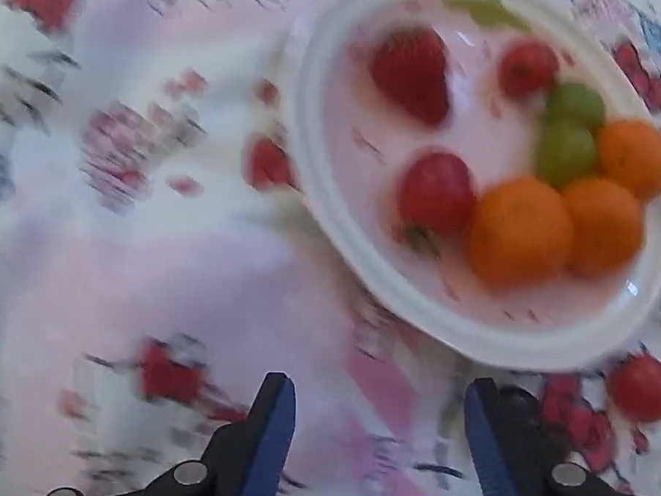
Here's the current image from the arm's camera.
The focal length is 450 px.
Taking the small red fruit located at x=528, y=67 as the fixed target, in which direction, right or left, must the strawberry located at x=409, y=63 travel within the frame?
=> Right
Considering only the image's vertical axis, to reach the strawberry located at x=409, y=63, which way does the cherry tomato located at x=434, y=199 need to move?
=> Up
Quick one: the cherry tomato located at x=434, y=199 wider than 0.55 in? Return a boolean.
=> True
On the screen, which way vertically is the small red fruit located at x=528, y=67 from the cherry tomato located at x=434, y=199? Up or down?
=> Up
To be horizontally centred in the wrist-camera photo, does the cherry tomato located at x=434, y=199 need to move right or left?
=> Left
